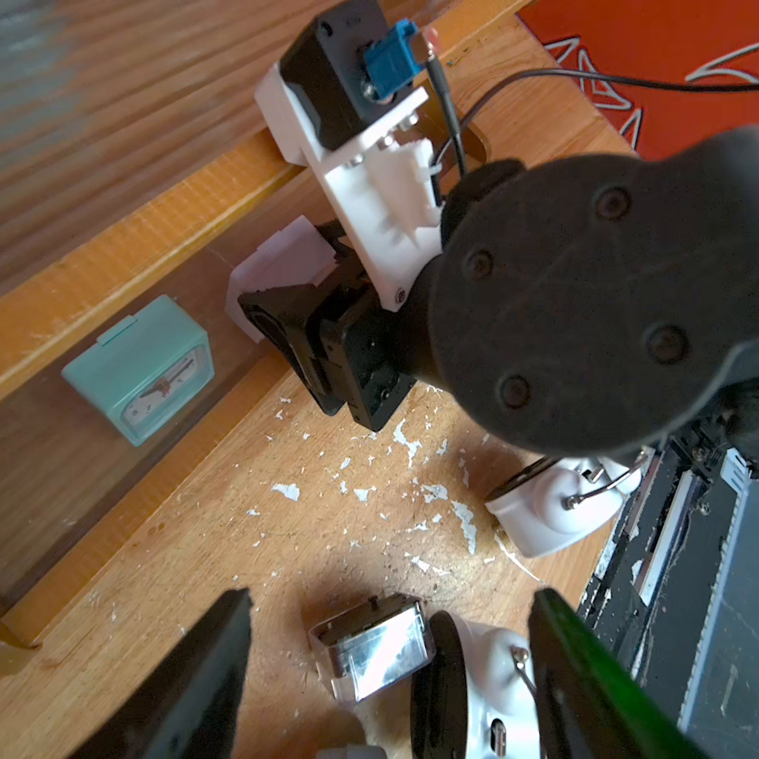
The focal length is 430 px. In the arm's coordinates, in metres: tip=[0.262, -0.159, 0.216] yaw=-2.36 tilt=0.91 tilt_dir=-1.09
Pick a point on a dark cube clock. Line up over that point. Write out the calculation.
Dark cube clock: pixel (372, 646)
Where the gripper would land: (271, 571)
Gap right in the picture ≈ 0.048 m
Gap up in the picture ≈ -0.033 m
Picture right, in the arm's axes = (cos(yaw), sin(yaw)) = (cos(-2.36), sin(-2.36)) = (-0.710, -0.704)
Picture up, in the arm's axes = (-sin(yaw), cos(yaw)) = (0.704, -0.710)
Move = gap right · picture right + gap up · picture up = 0.048 · (-0.710, -0.704) + (-0.033) · (0.704, -0.710) = (-0.057, -0.010) m
Goal = tip + move = (0.262, -0.159) + (-0.057, -0.010) = (0.205, -0.169) m
Length of the move = √((-0.057)² + (-0.010)²) = 0.058 m
Lined up before moving (within 0.02 m)? 0.058 ≥ 0.02, so no
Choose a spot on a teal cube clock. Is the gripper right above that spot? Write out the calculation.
Teal cube clock: pixel (145, 368)
Where the gripper would land: (271, 571)
Gap right in the picture ≈ -0.078 m
Gap up in the picture ≈ 0.087 m
Picture right, in the arm's axes = (cos(yaw), sin(yaw)) = (cos(-2.36), sin(-2.36)) = (-0.710, -0.704)
Picture up, in the arm's axes = (-sin(yaw), cos(yaw)) = (0.704, -0.710)
Move = gap right · picture right + gap up · picture up = -0.078 · (-0.710, -0.704) + 0.087 · (0.704, -0.710) = (0.117, -0.007) m
Goal = tip + move = (0.262, -0.159) + (0.117, -0.007) = (0.379, -0.166) m
Length of the move = √(0.117² + (-0.007)²) = 0.117 m
Lined up (within 0.02 m)? 0.117 ≥ 0.02, so no
